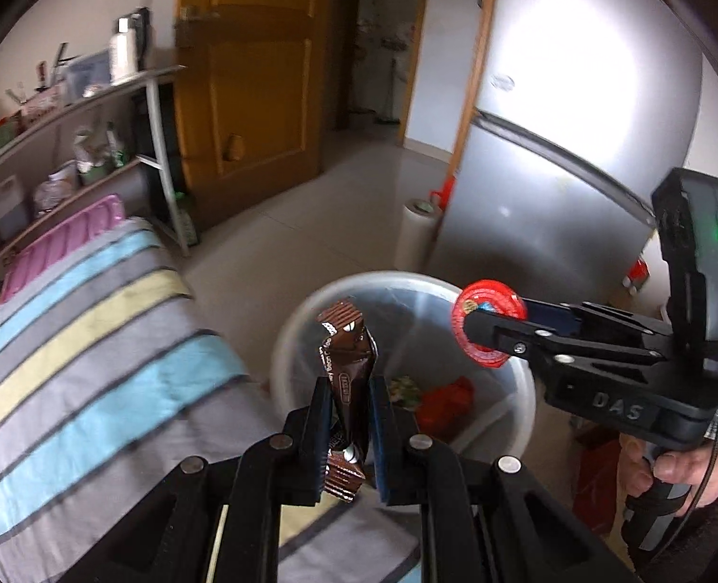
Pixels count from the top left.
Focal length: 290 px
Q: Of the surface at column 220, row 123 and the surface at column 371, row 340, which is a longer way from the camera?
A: surface at column 220, row 123
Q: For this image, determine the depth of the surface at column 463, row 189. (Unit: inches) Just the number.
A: 24.7
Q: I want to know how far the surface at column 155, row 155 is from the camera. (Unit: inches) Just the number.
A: 32.1
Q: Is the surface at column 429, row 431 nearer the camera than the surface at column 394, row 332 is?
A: yep
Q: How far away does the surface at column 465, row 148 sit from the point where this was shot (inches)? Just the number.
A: 22.5
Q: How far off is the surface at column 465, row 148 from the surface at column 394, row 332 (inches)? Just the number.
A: 18.6
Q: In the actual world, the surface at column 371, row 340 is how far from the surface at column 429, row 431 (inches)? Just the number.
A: 9.3
